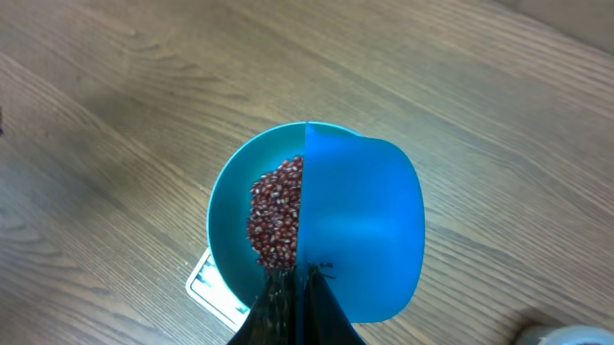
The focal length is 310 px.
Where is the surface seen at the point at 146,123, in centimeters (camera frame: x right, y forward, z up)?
(-19.9, 39.0, 6.0)

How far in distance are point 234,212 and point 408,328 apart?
219 mm

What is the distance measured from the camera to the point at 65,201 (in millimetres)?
386

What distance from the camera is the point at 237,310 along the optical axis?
33.2cm

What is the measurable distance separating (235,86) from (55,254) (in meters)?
0.30

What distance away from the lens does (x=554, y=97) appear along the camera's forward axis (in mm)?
345

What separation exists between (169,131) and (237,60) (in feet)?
0.40

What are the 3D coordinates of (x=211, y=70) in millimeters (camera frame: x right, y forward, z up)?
(-117, 392, 127)

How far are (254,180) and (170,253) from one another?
0.15 meters

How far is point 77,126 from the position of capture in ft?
1.31

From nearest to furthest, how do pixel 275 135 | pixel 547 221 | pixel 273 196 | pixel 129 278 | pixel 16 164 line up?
pixel 275 135
pixel 273 196
pixel 547 221
pixel 129 278
pixel 16 164

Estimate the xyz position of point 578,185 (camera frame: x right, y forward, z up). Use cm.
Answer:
(29.2, 32.9, -1.5)

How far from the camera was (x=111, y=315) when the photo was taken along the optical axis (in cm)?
35.9

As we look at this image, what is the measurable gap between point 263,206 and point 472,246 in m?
0.23

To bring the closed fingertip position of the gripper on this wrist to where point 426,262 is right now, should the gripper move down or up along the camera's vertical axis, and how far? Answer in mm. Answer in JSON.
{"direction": "down", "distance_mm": 63}

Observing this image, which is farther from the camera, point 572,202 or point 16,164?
point 16,164

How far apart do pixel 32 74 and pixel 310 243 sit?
0.52 m

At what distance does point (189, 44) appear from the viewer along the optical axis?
40.0 cm

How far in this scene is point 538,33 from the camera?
0.36m

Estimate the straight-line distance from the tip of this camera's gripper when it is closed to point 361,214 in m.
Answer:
0.03

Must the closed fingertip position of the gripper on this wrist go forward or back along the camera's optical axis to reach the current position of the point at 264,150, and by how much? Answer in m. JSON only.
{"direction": "forward", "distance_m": 0.191}

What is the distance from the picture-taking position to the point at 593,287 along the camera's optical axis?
313 millimetres

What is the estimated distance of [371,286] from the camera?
0.10m

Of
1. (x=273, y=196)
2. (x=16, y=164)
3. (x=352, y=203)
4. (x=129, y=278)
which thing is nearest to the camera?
(x=352, y=203)

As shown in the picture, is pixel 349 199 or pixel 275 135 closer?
pixel 349 199

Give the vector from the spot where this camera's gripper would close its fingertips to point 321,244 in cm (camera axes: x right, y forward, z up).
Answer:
(0.6, 0.2, 1.2)

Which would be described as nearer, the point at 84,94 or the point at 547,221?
the point at 547,221
